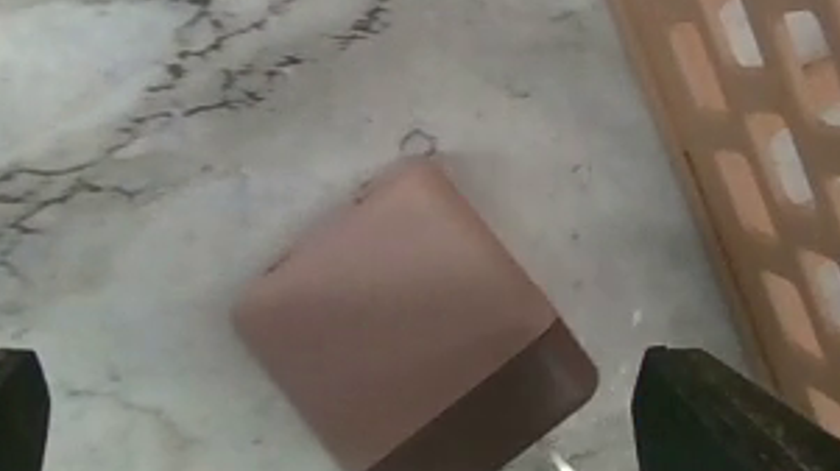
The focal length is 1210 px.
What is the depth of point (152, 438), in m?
0.208
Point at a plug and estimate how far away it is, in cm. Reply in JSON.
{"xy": [414, 344], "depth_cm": 18.2}
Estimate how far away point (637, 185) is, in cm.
20.7
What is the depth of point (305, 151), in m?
0.203
